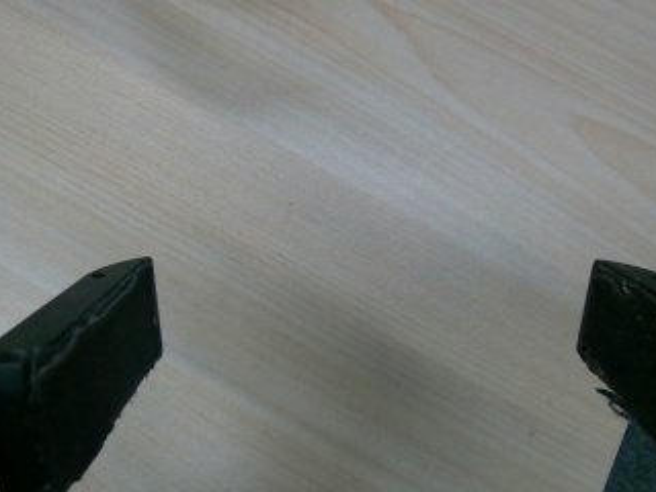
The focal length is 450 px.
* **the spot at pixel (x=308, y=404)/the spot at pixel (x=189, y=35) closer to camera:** The spot at pixel (x=308, y=404)
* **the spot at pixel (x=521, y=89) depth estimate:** 16.8 cm
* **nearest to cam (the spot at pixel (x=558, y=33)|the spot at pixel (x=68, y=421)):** The spot at pixel (x=68, y=421)
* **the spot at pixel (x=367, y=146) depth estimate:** 16.0 cm
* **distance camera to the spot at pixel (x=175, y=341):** 14.3 cm
